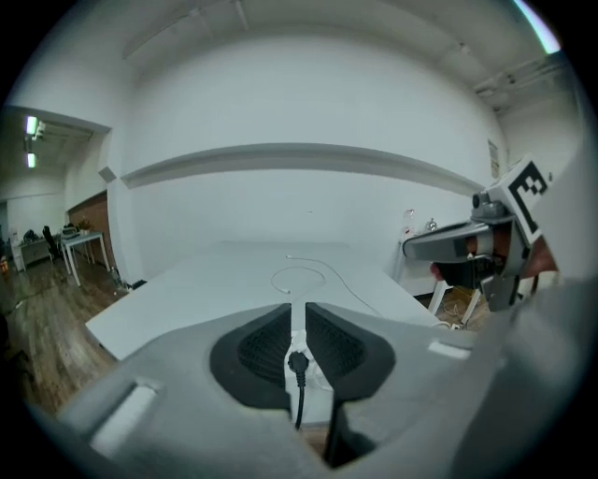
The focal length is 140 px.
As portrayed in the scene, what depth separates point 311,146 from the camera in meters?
0.96

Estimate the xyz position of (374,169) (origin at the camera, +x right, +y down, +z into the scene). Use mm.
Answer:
(657, -584, 1063)

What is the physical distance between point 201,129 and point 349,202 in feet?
4.77

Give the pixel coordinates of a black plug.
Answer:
(296,361)

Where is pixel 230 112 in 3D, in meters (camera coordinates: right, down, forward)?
(-0.559, -1.030, 0.868)

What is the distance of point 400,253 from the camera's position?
117.8 cm

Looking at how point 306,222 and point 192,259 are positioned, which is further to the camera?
point 306,222

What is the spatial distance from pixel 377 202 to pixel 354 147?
50.3 cm

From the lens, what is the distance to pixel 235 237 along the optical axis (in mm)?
1238

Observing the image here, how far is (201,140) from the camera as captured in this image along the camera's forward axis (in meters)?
0.93

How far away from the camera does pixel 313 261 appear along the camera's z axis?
725mm

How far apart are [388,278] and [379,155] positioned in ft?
3.33

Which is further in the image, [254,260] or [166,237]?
[166,237]

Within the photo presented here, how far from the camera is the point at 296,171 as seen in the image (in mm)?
1105

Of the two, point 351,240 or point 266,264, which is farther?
point 351,240

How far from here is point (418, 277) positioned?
4.061ft

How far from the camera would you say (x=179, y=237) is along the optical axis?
127.8 cm

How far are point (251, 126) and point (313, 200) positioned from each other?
77.5 cm
